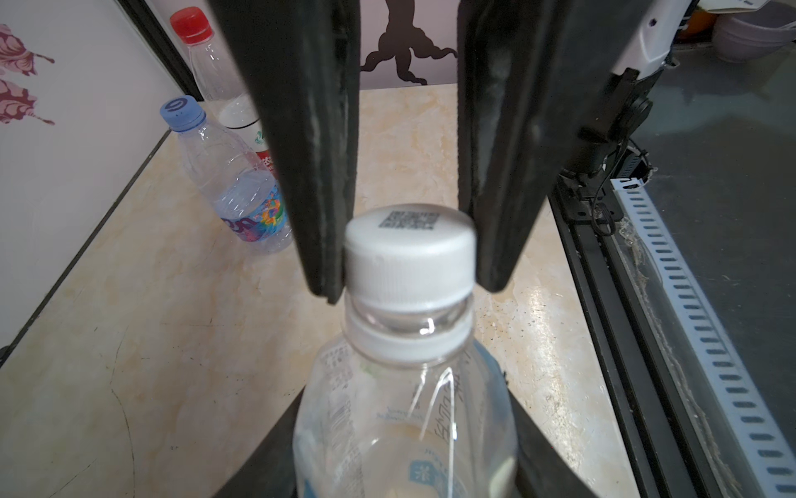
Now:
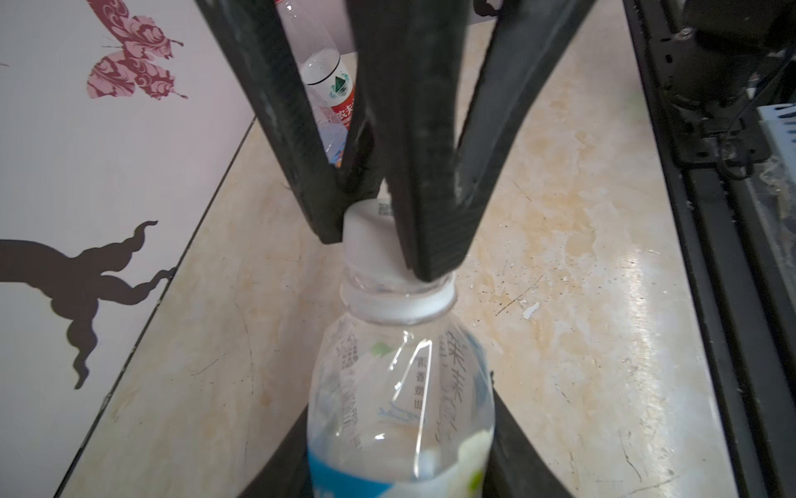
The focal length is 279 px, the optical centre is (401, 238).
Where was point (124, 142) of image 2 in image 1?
out of view
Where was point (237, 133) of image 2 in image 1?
[128, 170]
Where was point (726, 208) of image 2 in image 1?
[602, 256]
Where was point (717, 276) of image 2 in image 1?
[604, 313]
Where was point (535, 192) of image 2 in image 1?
hidden
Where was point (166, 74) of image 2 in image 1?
[22, 92]
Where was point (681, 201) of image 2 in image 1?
[572, 251]
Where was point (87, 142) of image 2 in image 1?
out of view
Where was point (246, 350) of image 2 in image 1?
[125, 455]
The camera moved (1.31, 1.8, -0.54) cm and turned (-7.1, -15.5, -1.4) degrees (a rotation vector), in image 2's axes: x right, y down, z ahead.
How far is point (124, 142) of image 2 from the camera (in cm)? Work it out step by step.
In image 1: out of view, so can't triangulate
Depth ≈ 46.1 cm
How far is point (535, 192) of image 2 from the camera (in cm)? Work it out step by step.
In image 1: hidden, so can't triangulate
Depth ≈ 34.2 cm
